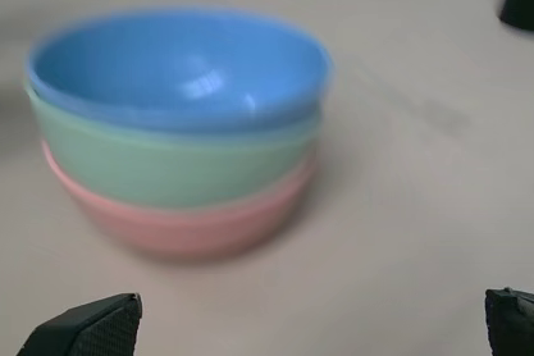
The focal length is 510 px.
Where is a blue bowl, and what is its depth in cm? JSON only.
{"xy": [202, 71], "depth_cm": 29.2}
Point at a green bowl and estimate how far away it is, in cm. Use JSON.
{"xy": [177, 170], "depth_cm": 19.8}
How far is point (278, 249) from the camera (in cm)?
27.1
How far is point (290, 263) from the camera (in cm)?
26.5
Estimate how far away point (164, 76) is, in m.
0.288
